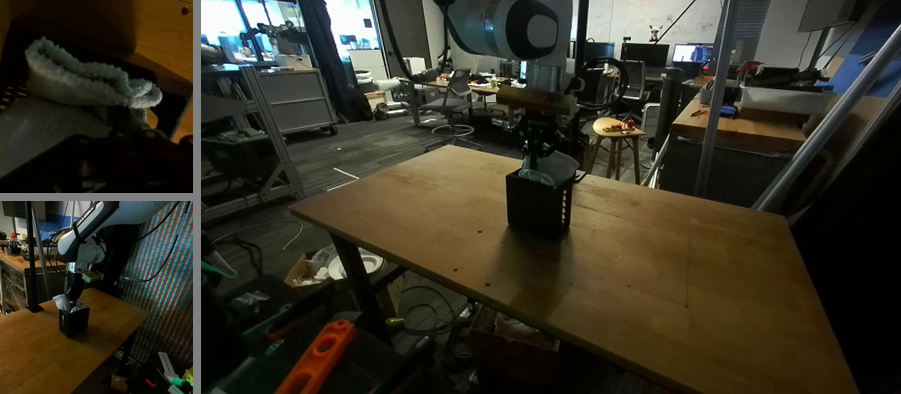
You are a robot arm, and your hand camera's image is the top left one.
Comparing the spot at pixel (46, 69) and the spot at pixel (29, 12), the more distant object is the spot at pixel (29, 12).
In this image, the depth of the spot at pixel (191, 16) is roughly 12.0 in.
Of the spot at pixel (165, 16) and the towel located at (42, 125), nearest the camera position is the towel located at (42, 125).
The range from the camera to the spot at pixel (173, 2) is 11.6 in.
